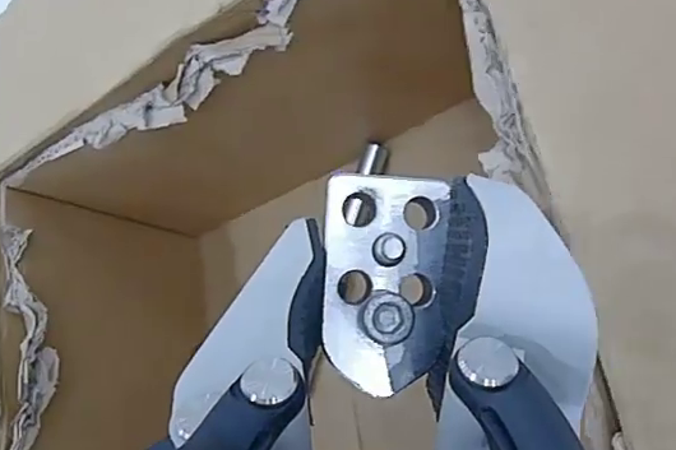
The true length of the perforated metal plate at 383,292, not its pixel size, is 0.04 metres.
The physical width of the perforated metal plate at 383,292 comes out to 0.02 metres.
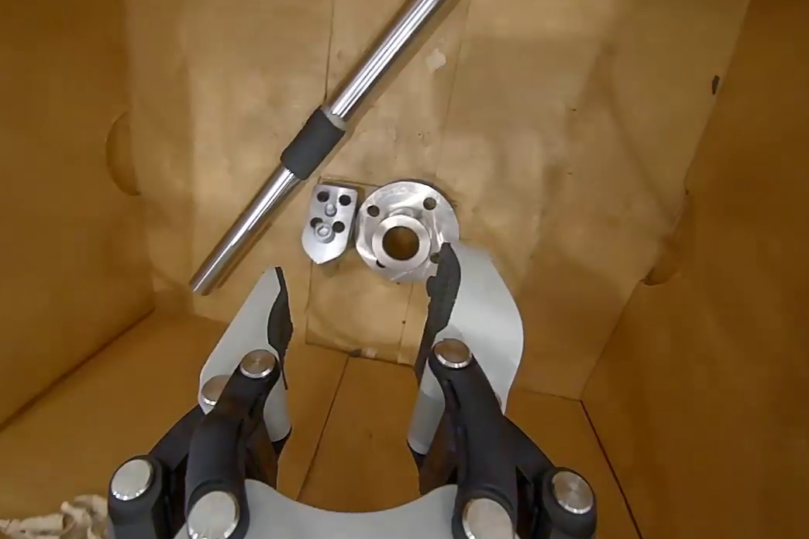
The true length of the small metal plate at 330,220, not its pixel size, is 0.04 metres.
